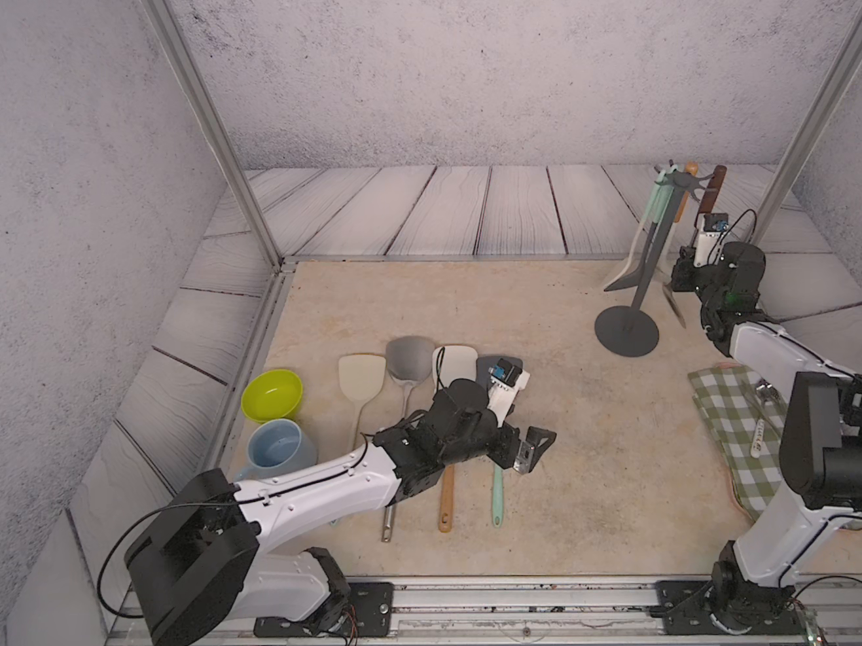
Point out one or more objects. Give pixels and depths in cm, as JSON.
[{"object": "lime green bowl", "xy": [272, 394], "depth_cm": 97.8}, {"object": "aluminium mounting rail", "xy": [438, 622], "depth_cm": 73.8}]
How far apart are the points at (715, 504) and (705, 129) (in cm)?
72.1
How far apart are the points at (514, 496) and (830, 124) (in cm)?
93.0
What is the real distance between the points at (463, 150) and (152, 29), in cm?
57.7
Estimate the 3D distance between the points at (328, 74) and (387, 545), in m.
0.844
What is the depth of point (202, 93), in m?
0.926
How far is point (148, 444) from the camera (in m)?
0.801
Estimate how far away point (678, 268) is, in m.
0.852
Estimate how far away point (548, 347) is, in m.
1.067
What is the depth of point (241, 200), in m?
1.101
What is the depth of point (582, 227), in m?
1.211
